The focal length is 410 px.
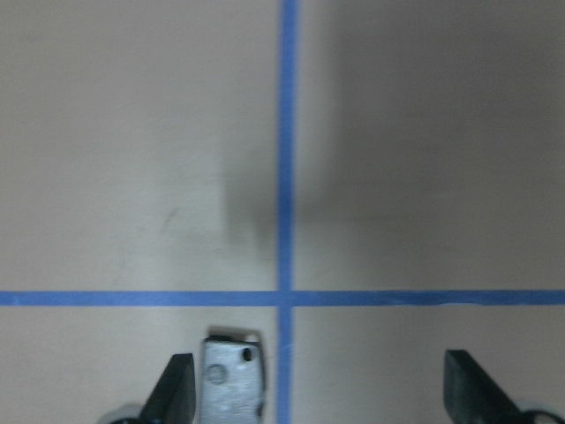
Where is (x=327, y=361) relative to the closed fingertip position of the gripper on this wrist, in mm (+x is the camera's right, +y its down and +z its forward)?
(16, 41, 112)

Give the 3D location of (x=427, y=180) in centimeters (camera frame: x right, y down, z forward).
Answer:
(8.7, -2.0, 25.0)

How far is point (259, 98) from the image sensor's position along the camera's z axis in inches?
9.71

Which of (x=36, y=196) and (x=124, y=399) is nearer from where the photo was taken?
(x=36, y=196)

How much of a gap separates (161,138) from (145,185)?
0.032 metres

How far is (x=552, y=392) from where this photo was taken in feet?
0.885

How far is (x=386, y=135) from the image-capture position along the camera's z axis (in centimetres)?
24.7

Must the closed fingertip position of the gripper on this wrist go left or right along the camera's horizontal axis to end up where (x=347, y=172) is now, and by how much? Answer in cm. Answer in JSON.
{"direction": "right", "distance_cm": 2.6}

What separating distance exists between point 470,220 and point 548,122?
72 millimetres

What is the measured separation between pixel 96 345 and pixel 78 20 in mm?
208

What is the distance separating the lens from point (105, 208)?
26.2 centimetres

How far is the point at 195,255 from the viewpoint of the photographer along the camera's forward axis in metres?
0.265

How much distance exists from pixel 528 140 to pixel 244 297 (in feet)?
0.654

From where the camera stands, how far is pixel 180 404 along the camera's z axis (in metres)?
0.127

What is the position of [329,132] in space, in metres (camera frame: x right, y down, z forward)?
(0.027, -0.049, 0.248)

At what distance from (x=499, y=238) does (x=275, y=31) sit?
185 mm

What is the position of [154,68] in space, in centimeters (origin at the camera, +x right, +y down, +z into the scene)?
(-7.9, -8.7, 24.6)

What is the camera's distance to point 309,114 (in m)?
0.247

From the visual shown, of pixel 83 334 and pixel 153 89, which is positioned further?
pixel 83 334

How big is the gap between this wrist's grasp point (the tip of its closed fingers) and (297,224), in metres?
0.110

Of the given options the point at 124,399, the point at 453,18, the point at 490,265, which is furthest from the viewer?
the point at 124,399

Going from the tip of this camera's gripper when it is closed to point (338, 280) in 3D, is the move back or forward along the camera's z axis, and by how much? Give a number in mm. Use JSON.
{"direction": "forward", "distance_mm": 103}

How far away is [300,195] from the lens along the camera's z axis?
0.255 metres

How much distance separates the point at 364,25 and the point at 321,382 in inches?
8.95

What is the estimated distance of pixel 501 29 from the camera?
23.4cm

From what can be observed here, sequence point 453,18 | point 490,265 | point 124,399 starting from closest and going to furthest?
point 453,18 < point 490,265 < point 124,399

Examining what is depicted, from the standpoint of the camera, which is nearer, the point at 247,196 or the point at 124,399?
the point at 247,196
